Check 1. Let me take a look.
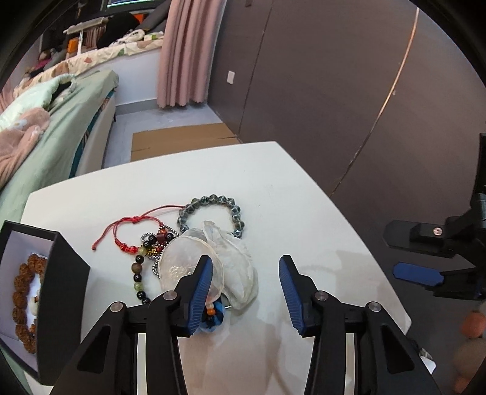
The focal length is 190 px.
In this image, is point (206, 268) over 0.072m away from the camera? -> Yes
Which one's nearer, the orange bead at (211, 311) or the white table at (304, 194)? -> The orange bead
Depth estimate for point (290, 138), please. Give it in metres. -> 0.751m
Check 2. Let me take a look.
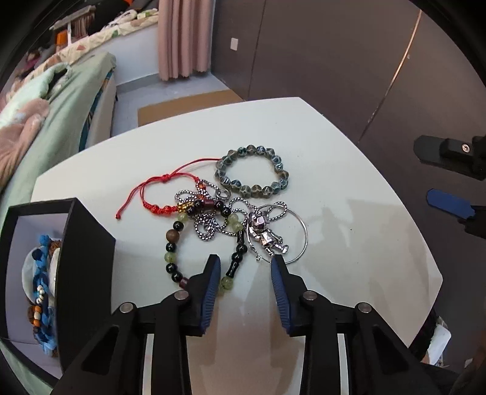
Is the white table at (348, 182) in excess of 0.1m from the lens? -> Yes
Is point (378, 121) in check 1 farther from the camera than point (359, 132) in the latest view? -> No
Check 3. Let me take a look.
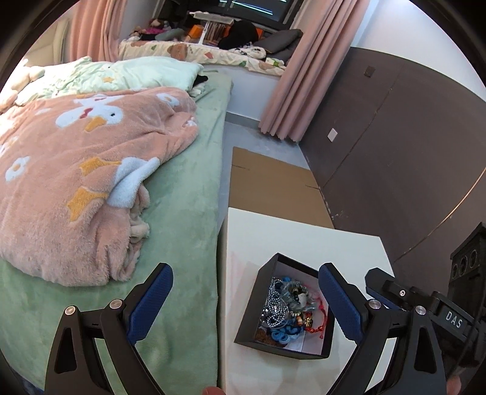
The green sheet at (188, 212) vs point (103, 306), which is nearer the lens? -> Point (103, 306)
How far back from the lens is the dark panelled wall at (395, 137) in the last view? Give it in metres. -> 0.686m
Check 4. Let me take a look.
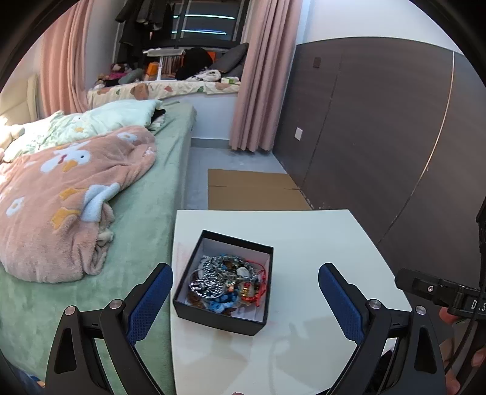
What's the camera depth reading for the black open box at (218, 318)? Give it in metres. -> 0.181m
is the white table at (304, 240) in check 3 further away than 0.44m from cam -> No
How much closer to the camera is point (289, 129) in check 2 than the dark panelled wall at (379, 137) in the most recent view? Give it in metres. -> 0.425m
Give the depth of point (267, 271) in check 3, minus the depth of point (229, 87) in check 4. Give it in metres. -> -1.155m
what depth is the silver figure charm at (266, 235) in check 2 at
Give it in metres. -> 0.138m
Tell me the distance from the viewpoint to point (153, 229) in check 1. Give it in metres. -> 0.169m
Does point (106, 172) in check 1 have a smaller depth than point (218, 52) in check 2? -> Yes
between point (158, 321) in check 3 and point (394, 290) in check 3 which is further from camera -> Point (158, 321) in check 3
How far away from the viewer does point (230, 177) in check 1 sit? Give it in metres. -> 0.236m
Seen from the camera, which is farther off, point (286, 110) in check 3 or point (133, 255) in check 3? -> Point (286, 110) in check 3
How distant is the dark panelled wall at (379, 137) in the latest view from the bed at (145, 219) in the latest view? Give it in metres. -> 0.937m
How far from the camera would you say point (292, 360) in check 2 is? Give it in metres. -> 0.095m
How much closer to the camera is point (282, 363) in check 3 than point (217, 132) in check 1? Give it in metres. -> 0.999m
